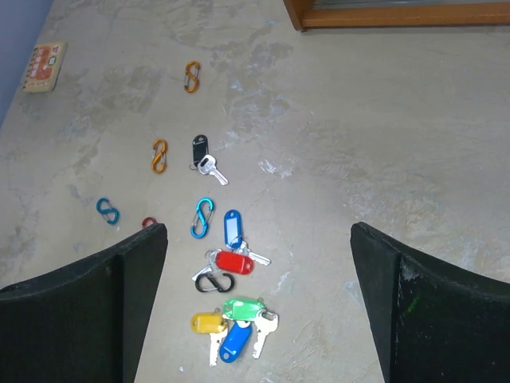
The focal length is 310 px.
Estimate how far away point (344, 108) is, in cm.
36.3
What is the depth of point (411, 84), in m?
0.339
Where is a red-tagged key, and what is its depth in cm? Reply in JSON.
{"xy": [233, 262], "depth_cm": 36.6}
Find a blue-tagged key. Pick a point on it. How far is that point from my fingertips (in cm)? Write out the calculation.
Where the fingertips would meet: at (257, 229), depth ≈ 15.0 cm
Blue-tagged key: at (237, 337), depth ≈ 34.1 cm
Ahead = object depth - fingertip depth = 34.1 - 15.0 = 19.1 cm
Right of the fingertips ≈ -2.3 cm
Down from the fingertips ≈ 13.9 cm
Straight-line distance = sqrt(ahead^2 + right^2 + down^2) = sqrt(19.1^2 + (-2.3)^2 + 13.9^2) = 23.7 cm
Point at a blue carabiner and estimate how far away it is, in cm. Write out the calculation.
Position in the image: (199, 217)
Edge pixels: (196, 238), (207, 198)
Size in the image = sqrt((207 - 196)^2 + (238 - 198)^2) = 41 px
True size ≈ 5.3 cm
Depth = focal length * true size / size in the image = 310 * 5.3 / 41 = 40.1 cm
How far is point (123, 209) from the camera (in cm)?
45.8
